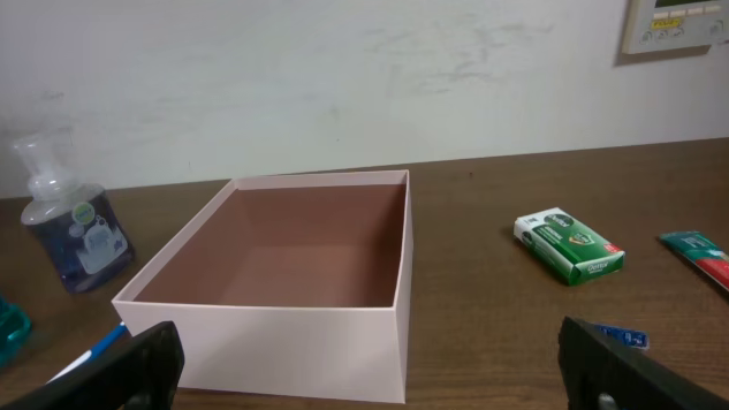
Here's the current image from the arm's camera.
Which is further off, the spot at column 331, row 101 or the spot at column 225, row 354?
The spot at column 331, row 101.
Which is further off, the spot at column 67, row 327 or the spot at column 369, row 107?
The spot at column 369, row 107.
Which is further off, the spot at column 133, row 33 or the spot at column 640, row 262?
The spot at column 133, row 33.
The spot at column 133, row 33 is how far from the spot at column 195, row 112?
13.8 cm.
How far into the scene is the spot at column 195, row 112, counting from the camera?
61.2 cm.
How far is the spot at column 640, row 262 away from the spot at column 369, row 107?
40.6 cm.
